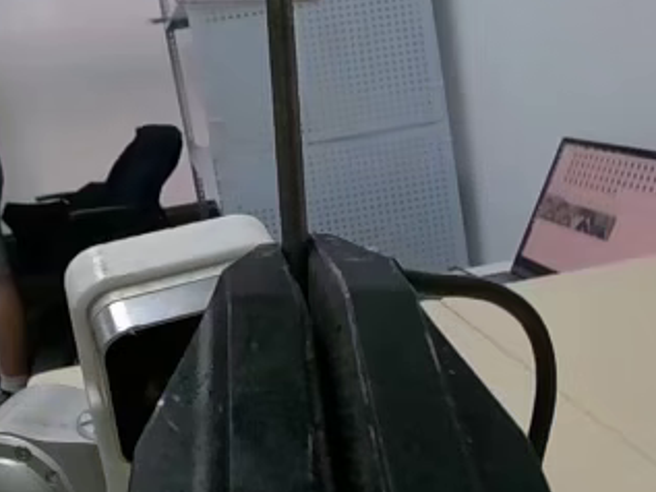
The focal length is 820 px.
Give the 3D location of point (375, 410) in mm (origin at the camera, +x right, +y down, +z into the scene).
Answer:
(4, 13, 67)

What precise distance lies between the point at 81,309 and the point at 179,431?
0.321 feet

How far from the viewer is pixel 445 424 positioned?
67 mm

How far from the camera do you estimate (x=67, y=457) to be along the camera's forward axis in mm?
238

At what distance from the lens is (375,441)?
65 millimetres

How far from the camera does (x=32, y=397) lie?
0.267 m

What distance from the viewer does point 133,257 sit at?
6.31 inches

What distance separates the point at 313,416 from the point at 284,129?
0.046m

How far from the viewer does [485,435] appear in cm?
6.9

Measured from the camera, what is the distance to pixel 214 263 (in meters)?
0.160

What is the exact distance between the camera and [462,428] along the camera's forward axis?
6.8 centimetres

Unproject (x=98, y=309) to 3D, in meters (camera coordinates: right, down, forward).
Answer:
(-0.044, 0.012, 0.153)

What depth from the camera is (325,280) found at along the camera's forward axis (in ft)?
0.285

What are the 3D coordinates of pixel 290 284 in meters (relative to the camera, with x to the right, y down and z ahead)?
(-0.004, 0.004, 0.084)

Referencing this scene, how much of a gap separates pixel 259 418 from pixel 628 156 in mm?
1138
